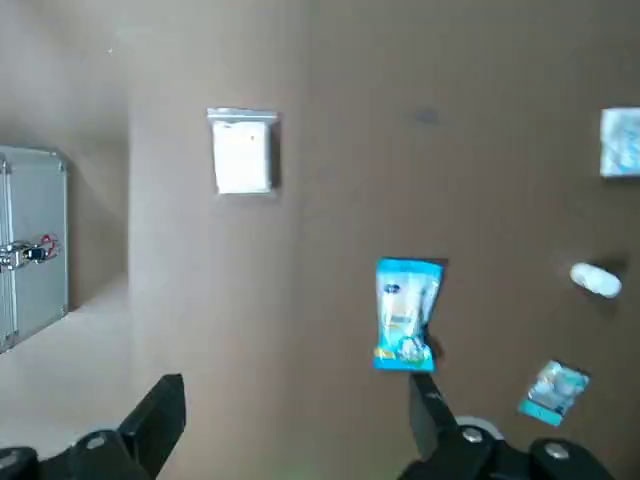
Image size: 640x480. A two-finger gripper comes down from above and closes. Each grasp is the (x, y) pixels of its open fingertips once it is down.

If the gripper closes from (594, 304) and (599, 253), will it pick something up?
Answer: Yes

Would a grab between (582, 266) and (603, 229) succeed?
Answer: No

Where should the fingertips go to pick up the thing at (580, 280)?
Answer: [[585, 295], [605, 262]]

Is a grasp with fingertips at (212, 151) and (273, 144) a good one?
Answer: Yes

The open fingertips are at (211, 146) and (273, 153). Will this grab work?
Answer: Yes

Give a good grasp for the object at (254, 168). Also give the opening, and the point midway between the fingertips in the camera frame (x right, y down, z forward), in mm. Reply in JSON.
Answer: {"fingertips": [[210, 158], [273, 156]], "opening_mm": 90, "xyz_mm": [-112, -118, 546]}

